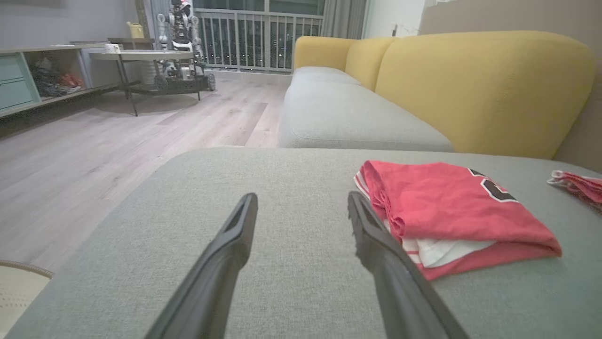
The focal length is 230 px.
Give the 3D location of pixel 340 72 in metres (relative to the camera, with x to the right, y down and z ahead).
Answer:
(0.394, -1.084, 2.308)

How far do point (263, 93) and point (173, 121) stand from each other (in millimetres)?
1349

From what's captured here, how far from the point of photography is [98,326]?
18.5 centimetres

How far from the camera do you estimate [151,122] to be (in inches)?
66.75

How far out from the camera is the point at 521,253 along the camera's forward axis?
25.0 cm

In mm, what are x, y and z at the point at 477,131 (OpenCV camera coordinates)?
(549, -151, 700)

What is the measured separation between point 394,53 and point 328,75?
2.153 ft

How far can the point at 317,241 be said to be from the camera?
10.52 inches

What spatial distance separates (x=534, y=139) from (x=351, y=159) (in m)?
0.656

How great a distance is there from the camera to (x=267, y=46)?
11.886 ft

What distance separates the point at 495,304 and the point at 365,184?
203 mm

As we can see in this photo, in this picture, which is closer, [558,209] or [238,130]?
[558,209]

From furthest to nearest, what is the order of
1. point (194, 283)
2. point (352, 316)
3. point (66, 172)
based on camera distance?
point (66, 172) > point (352, 316) > point (194, 283)

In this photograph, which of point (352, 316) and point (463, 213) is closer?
point (352, 316)

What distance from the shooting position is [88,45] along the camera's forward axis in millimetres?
1727

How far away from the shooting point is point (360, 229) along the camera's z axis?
0.085m

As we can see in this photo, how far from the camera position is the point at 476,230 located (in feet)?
0.790

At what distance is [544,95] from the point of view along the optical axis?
0.610m

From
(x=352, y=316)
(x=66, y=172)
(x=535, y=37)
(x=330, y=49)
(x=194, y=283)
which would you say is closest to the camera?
(x=194, y=283)

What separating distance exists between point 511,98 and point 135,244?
3.010 feet

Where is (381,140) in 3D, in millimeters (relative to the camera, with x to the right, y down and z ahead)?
(244, -119, 697)

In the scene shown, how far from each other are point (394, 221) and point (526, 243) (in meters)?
0.157

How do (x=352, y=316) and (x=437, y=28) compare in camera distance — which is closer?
(x=352, y=316)
